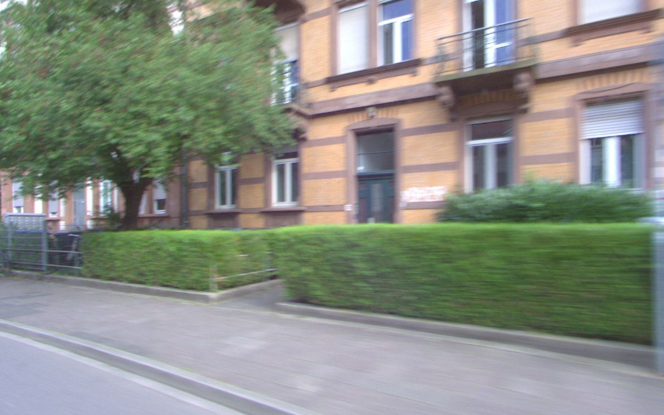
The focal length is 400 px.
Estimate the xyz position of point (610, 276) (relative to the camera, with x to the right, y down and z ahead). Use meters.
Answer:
(2.71, 0.65, 3.81)

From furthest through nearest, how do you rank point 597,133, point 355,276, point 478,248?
1. point 597,133
2. point 355,276
3. point 478,248

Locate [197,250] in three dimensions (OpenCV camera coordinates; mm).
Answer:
(-2398, 744, 7248)

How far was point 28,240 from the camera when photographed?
11.7 metres

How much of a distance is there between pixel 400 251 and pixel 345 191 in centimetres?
674

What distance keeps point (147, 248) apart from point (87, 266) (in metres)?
2.45

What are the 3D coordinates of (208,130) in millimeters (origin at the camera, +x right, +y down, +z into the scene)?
(-2358, -1425, 7862)

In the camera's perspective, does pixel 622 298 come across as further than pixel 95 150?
No

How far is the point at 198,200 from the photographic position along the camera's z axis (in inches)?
578

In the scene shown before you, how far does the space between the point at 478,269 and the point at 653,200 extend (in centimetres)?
549

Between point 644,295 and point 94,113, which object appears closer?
point 644,295

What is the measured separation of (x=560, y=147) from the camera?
8996mm

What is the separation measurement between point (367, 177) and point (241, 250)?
496 cm

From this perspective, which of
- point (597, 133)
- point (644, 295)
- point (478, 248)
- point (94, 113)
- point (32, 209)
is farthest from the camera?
point (32, 209)

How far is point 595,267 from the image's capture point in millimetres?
3880

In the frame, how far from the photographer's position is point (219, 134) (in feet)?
25.0

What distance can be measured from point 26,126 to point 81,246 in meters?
2.77

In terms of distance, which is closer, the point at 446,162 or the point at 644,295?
the point at 644,295

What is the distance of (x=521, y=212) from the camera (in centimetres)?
768

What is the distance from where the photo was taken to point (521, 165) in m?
9.38

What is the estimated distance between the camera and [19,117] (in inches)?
313

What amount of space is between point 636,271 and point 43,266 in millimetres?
13130

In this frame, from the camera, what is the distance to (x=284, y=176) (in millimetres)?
13565
